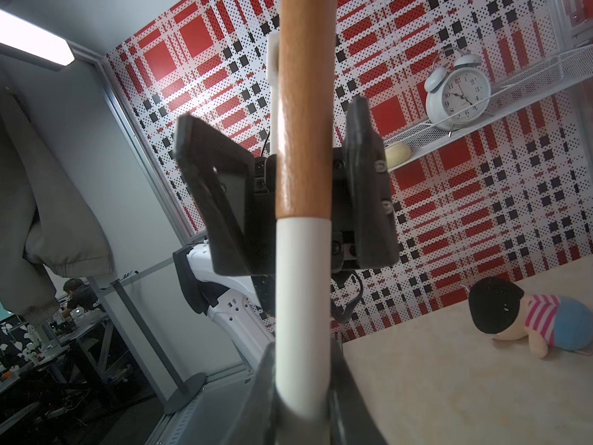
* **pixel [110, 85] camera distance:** 673 millimeters.
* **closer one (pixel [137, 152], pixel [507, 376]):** Pixel [507, 376].
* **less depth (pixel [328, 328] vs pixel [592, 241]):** Pixel [328, 328].
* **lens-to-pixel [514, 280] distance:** 670 millimeters.
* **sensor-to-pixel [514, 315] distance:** 457 millimeters.
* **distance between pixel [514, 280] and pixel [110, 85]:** 1199 millimeters.
